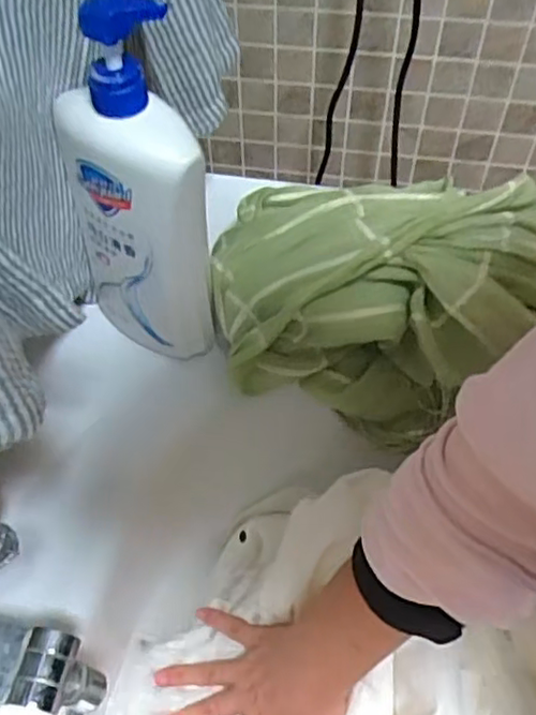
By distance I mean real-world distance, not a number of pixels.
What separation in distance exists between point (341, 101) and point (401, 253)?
0.33 meters

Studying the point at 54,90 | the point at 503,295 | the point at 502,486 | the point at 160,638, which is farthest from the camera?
the point at 160,638

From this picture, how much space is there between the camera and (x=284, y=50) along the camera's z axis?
28.86 inches

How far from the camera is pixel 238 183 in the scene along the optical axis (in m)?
0.73

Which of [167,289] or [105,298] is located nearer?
[167,289]

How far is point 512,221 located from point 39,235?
0.35 metres

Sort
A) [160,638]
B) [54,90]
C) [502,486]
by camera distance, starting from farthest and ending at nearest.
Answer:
[160,638] > [54,90] > [502,486]

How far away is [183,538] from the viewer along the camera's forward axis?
0.60 metres

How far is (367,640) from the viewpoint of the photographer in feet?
1.35

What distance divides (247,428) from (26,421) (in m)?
0.32

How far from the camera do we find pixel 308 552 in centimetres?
50.2

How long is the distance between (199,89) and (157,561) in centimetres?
39.3

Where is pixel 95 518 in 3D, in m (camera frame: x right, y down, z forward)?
(-0.143, 0.134, 0.572)

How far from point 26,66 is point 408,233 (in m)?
0.28

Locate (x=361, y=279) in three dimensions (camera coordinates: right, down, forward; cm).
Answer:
(7.0, -5.9, 52.2)

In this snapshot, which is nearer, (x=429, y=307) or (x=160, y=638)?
(x=429, y=307)

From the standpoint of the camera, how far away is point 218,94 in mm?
541

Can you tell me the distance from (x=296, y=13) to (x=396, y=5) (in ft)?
0.32

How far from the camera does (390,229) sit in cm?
50.2

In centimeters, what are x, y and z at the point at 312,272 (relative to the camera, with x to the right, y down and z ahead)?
(3.3, -6.3, 51.2)

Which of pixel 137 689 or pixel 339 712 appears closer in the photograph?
pixel 339 712

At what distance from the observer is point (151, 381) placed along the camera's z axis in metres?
0.60

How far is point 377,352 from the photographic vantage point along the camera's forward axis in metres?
0.56
